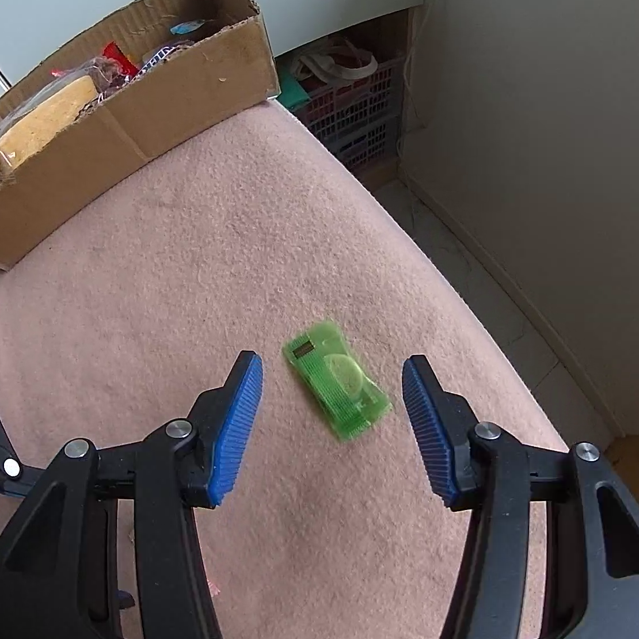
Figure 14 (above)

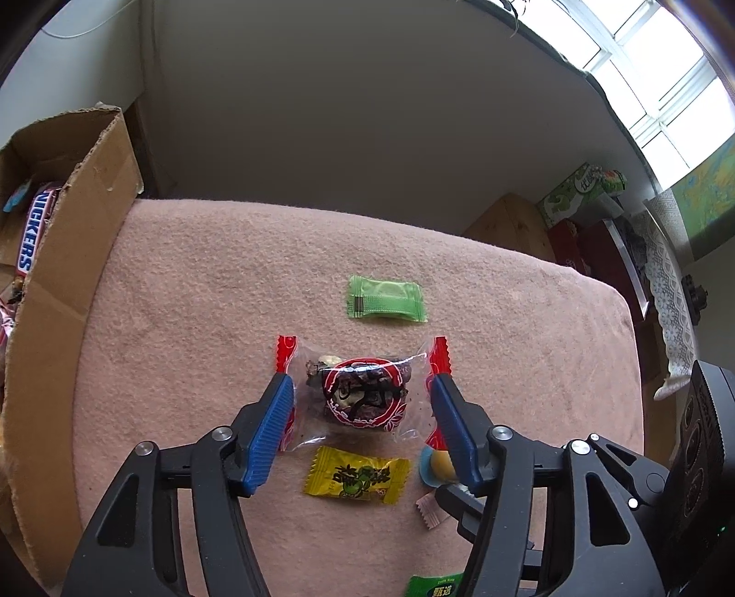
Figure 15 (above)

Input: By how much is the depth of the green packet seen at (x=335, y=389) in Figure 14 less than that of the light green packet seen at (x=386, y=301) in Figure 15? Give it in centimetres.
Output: 2.1 centimetres.
